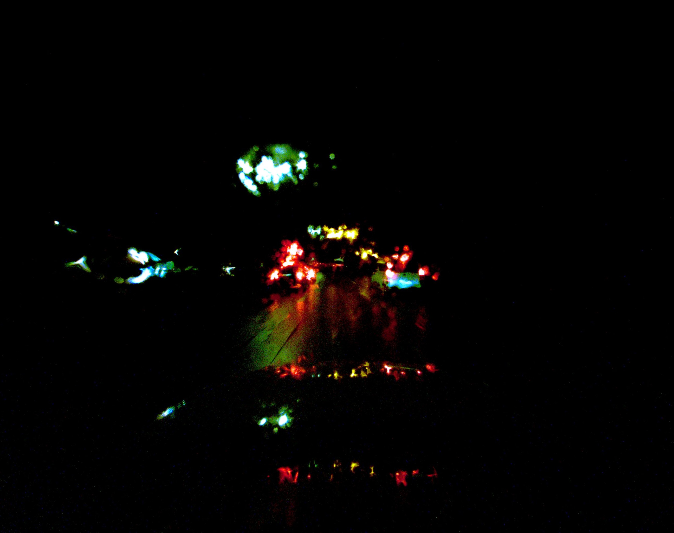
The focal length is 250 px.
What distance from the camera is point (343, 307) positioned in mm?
8882

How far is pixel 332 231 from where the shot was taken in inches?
1542

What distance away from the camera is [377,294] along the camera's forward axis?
11061 mm

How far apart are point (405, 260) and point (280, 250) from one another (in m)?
21.0

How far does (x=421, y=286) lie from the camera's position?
11.0 meters

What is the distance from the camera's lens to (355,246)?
231 feet

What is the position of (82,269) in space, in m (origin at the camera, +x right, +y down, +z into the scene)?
(-51.99, 0.93, 50.66)

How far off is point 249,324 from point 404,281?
678 cm

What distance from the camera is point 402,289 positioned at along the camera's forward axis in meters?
10.9

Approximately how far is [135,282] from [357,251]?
56.0 metres

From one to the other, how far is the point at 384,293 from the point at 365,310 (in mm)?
3030

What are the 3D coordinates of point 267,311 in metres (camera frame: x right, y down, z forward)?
(-2.48, 1.52, 8.41)

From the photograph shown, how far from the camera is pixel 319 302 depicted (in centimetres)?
1032

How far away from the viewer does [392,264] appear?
11081mm

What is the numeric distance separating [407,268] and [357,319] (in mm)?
4810

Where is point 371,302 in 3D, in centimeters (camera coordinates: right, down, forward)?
(127, 154, 1064)

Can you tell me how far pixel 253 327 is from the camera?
250 inches
